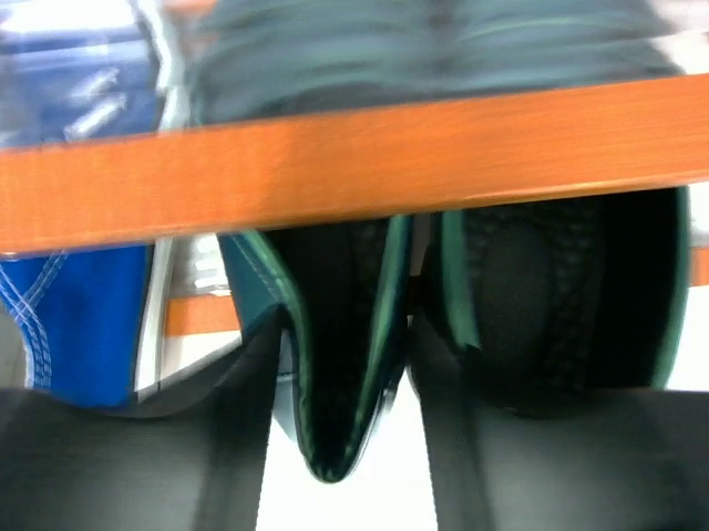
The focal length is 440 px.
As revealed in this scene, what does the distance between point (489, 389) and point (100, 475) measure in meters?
0.06

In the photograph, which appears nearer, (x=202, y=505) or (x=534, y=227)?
(x=202, y=505)

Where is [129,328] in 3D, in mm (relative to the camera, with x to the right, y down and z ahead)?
(-97, 26, 185)

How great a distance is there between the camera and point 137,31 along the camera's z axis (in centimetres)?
19.0

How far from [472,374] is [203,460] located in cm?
5.4

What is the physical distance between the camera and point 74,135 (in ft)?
0.57

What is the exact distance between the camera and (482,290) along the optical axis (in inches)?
5.71

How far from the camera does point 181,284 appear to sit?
209mm

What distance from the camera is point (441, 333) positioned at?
12.2 centimetres

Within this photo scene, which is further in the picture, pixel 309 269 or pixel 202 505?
pixel 309 269

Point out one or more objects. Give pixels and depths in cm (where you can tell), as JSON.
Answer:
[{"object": "dark green loafer", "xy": [343, 376], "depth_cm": 13.3}, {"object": "shelf rail", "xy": [355, 166]}]

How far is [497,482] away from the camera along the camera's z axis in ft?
0.21

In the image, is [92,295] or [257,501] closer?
[257,501]

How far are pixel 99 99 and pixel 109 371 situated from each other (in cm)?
11.4

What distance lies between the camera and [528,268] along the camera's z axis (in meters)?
0.15

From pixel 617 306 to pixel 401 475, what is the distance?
152mm

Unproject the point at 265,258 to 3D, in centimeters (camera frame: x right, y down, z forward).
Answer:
(-2.7, -0.3, 13.0)

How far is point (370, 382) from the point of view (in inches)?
5.11
